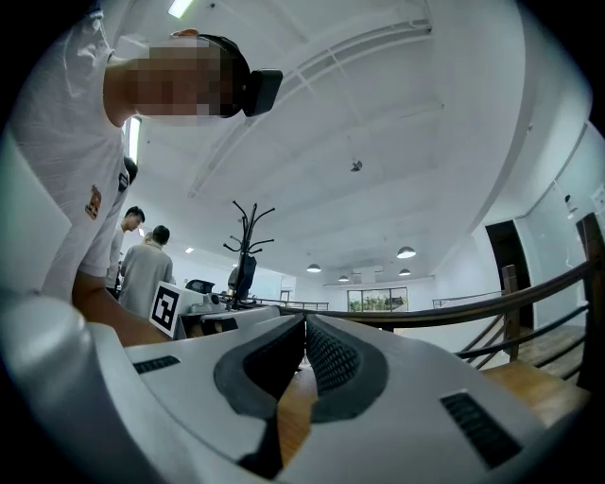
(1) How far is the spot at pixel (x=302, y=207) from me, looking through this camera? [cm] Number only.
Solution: 491.6
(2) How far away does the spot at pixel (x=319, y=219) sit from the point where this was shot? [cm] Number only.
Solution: 540.4
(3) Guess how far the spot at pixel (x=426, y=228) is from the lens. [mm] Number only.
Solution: 4920
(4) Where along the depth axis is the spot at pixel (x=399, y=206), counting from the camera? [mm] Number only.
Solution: 4270
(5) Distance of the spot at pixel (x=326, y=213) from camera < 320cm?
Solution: no
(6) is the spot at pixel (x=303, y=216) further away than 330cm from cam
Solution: yes
